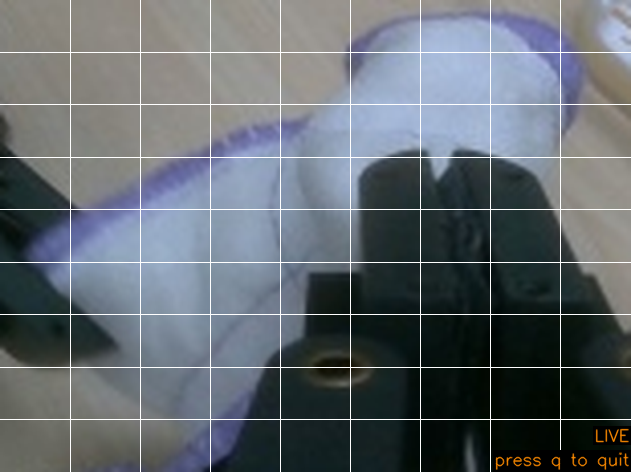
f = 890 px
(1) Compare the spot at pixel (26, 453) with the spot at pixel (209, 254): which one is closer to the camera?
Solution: The spot at pixel (209, 254) is in front.
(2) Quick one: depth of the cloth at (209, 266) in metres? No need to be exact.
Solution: The cloth at (209, 266) sits about 0.16 m away.
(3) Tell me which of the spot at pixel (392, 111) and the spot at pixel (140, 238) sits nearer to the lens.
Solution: I'd say the spot at pixel (392, 111).
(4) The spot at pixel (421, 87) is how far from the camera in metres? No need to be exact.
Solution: 0.14 m from the camera.
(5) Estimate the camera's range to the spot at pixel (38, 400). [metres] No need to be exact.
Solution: The depth is 0.23 m.
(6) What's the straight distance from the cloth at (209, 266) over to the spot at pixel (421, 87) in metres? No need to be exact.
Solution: That's roughly 0.05 m.
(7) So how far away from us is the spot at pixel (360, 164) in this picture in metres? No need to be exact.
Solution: 0.13 m from the camera.
